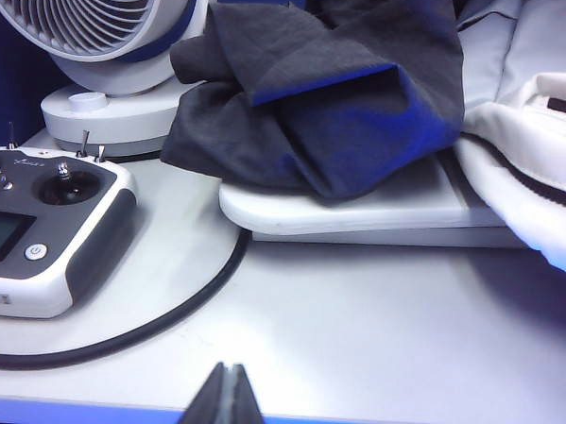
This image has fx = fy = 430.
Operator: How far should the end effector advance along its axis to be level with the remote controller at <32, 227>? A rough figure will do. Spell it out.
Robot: nineteen centimetres
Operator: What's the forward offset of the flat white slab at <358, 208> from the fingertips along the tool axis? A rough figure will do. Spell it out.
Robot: nineteen centimetres
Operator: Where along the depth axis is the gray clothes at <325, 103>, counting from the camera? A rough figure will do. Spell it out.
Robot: twenty-eight centimetres
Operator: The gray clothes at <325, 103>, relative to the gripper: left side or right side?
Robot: right
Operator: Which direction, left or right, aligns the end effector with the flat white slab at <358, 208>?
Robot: right
